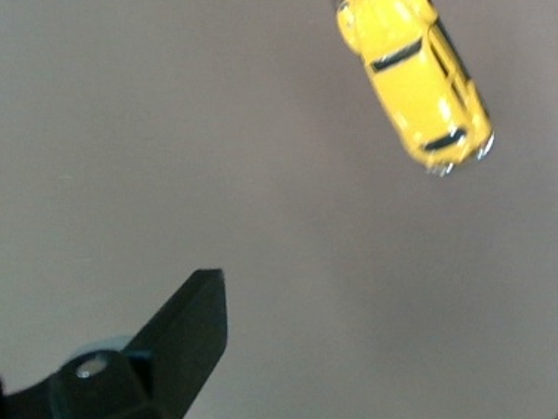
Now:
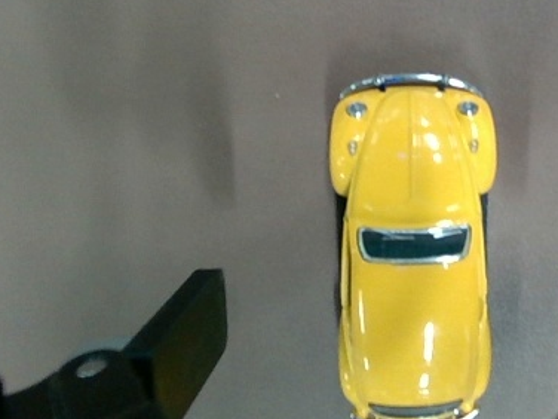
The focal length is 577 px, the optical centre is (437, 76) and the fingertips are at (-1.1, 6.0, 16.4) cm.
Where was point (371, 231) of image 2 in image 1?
[375, 58]
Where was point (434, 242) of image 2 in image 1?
[405, 51]
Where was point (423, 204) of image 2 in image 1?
[394, 37]
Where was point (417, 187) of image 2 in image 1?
[386, 26]
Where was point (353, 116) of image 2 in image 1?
[344, 9]
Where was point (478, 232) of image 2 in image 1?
[429, 37]
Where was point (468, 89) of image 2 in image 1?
out of view
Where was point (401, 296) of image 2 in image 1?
[403, 86]
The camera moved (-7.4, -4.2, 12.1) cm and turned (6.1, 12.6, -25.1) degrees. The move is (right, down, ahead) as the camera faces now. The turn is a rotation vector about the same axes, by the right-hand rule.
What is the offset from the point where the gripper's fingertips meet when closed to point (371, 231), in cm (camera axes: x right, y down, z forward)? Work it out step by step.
Same point in image 1: (375, 58)
Lens distortion: small
Without the rotation = (375, 58) rotated by (-6.1, -12.6, 25.1) degrees = (246, 64)
Parallax in y = 64 - 231 = -167 px
Pixels from centre = 64 - 76 = -12 px
Depth = (focal length * move down - pixels from centre * move ahead) / parallax = (577 * (-4.2) - (-12) * 12.1) / (-167) = (-2423.4 - (-145.2)) / (-167) = -2278.2 / (-167) = 13.6 cm
Right of the camera = (x - centre x) * depth / focal length = (371 - 437) * 13.6 / 577 = -1.6 cm
Down from the camera = (y - centre y) * depth / focal length = (231 - 76) * 13.6 / 577 = 3.7 cm
Offset = (right, down, depth) - fingertips = (-1.6, 3.7, 13.6) - (-1.1, 6.0, 16.4) = (-0.5, -2.3, -2.8) cm
Between the fingers? no
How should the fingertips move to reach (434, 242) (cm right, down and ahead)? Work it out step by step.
Same point in image 1: (405, 51)
Lens distortion: small
Without the rotation = (405, 51) rotated by (-6.1, -12.6, 25.1) degrees = (279, 71)
Parallax in y = 71 - 242 = -171 px
Pixels from centre = 71 - 76 = -5 px
Depth = (focal length * move down - pixels from centre * move ahead) / parallax = (577 * (-4.2) - (-5) * 12.1) / (-171) = (-2423.4 - (-60.5)) / (-171) = -2362.9 / (-171) = 13.8 cm
Right of the camera = (x - centre x) * depth / focal length = (434 - 437) * 13.8 / 577 = -0.1 cm
Down from the camera = (y - centre y) * depth / focal length = (242 - 76) * 13.8 / 577 = 4.0 cm
Offset = (right, down, depth) - fingertips = (-0.1, 4.0, 13.8) - (-1.1, 6.0, 16.4) = (1.0, -2.0, -2.6) cm
Between the fingers? no
